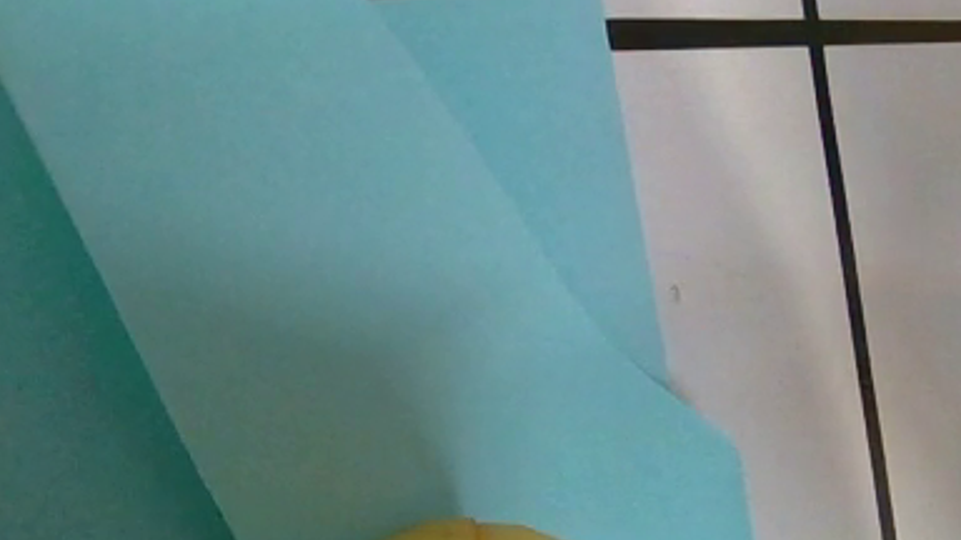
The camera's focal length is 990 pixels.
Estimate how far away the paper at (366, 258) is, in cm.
9.0
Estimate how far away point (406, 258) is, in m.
0.090
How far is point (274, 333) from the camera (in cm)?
8.3
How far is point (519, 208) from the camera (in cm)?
10.6
